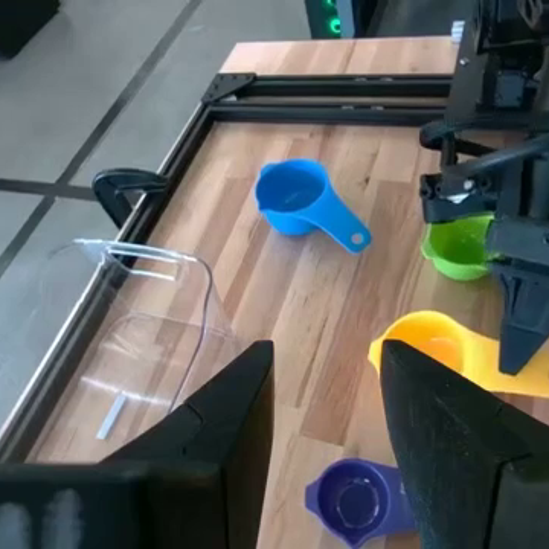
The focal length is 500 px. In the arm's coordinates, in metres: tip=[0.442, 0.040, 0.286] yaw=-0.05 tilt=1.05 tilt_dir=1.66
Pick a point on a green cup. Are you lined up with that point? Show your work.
Green cup: pixel (461, 249)
Going straight down, the gripper lands: below the image
Gap right in the image ~ 0.088 m
Gap up in the image ~ 0.251 m
Image right, in the arm's axes = (cos(yaw), sin(yaw)) = (cos(-0.05), sin(-0.05)) = (0.999, -0.050)
Image up, in the arm's axes = (-sin(yaw), cos(yaw)) = (0.050, 0.999)
Move = gap right * image right + gap up * image up = 0.088 * (0.999, -0.050) + 0.251 * (0.050, 0.999) = (0.100, 0.246) m
Target = tip + move = (0.442, 0.040) + (0.100, 0.246) = (0.542, 0.286) m
Distance to move = sqrt(0.100**2 + 0.246**2) = 0.266 m
Lined up (within 0.02 m)? 0.266 >= 0.02, so no
